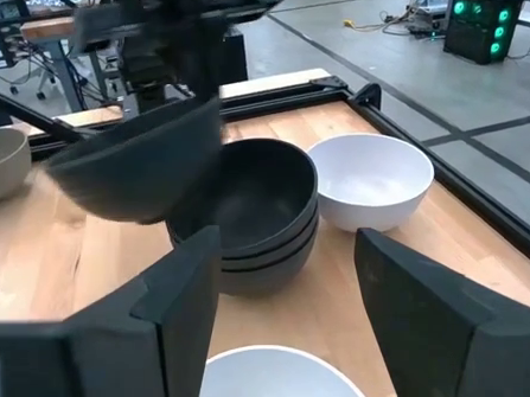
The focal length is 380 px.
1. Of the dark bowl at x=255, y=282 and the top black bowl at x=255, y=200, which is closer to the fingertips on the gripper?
dark bowl
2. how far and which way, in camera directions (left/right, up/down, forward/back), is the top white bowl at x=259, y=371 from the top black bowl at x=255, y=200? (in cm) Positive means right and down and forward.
(0.3, 11.5, -15.8)
